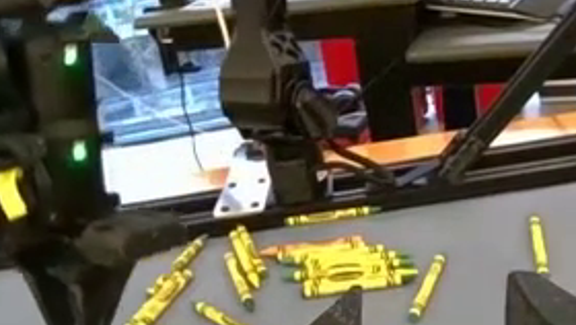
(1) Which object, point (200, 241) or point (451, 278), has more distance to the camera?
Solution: Point (200, 241).
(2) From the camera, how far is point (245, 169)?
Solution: 73.9 centimeters.
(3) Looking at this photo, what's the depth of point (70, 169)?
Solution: 39.2 centimeters.
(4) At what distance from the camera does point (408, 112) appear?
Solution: 95.8 centimeters.
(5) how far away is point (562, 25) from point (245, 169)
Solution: 35.7 centimeters.
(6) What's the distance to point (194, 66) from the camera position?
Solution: 115.5 centimeters.
